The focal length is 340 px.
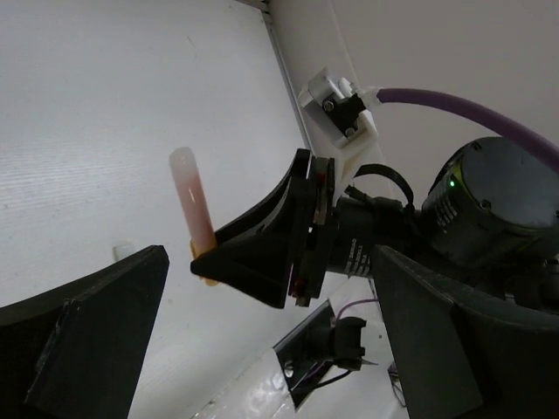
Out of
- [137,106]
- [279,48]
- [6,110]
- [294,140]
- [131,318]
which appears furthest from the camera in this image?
[279,48]

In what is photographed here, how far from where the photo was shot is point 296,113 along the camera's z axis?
845 millimetres

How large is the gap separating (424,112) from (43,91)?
68.1cm

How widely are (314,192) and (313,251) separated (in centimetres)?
4.4

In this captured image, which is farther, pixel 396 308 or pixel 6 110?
pixel 6 110

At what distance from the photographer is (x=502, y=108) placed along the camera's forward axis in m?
0.642

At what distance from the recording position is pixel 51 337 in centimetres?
7.7

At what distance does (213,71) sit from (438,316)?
26.33 inches

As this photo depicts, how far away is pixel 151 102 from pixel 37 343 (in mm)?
530

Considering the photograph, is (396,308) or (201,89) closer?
(396,308)

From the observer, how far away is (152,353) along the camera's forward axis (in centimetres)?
44.9

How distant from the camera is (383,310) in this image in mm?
135

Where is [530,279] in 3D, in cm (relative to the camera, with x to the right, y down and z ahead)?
(15.6, 4.1, 21.2)

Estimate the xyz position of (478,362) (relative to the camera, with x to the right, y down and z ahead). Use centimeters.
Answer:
(4.1, 3.1, 7.0)

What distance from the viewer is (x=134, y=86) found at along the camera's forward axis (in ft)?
1.705

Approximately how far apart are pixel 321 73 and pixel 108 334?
0.540ft

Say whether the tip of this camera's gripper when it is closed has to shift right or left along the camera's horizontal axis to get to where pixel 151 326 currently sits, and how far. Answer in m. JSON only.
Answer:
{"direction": "left", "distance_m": 0.046}

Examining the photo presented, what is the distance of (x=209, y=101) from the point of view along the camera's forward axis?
2.071ft

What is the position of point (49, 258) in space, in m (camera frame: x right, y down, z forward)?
(-0.265, 0.050, 0.385)

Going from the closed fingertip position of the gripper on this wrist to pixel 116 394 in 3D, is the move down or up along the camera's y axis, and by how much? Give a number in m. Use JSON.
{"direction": "down", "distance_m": 0.040}

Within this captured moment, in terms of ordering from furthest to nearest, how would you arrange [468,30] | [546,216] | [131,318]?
1. [468,30]
2. [546,216]
3. [131,318]

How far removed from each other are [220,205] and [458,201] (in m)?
0.462

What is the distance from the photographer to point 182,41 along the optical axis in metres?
0.614

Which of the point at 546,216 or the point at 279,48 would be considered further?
the point at 279,48

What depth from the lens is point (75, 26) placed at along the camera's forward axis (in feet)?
1.540

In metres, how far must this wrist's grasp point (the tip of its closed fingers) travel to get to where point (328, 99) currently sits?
0.094

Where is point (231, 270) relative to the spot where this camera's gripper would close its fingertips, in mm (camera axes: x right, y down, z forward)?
(-32, 25, 107)
